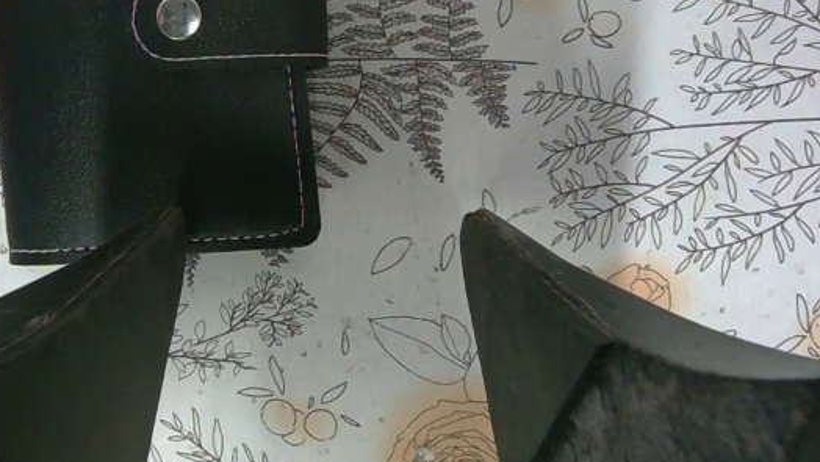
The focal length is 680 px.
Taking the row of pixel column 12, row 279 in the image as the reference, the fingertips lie above it.
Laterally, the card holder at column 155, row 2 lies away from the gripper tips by 35 millimetres to the left.
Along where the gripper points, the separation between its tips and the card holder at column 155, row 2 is 32 millimetres.
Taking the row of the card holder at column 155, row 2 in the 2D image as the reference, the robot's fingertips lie below it.
